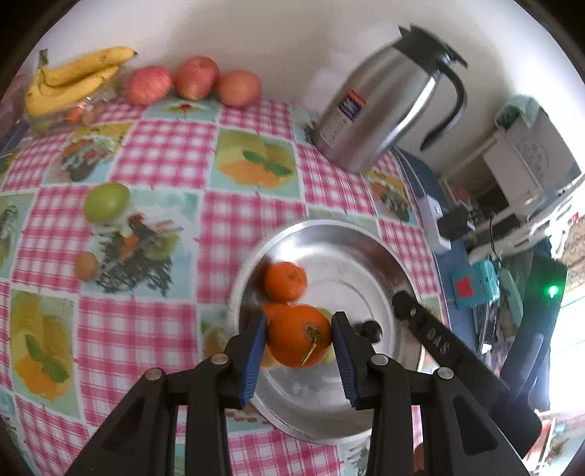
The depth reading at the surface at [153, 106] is twenty-four centimetres.
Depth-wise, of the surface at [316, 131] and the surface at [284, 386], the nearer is the surface at [284, 386].
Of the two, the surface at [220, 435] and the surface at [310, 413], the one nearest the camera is the surface at [220, 435].
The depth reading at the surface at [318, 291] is twenty-four centimetres.
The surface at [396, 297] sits twenty centimetres from the camera.
